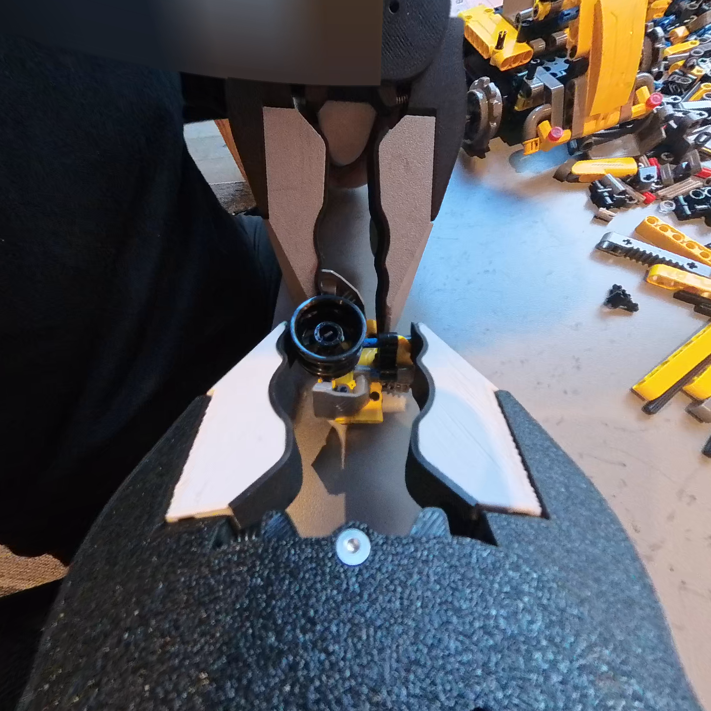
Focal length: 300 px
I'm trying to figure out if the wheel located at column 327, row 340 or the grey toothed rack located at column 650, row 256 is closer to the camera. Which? The nearer one is the wheel.
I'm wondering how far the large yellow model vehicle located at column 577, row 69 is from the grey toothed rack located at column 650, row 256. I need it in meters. Approximately 0.117 meters.
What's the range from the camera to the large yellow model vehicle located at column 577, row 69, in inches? It's about 6.8 inches away.
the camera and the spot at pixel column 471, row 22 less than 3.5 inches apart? Nope.
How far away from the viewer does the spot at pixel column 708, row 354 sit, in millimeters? 144 millimeters, roughly.
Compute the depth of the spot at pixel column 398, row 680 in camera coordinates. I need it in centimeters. Maybe 3.8 centimeters.
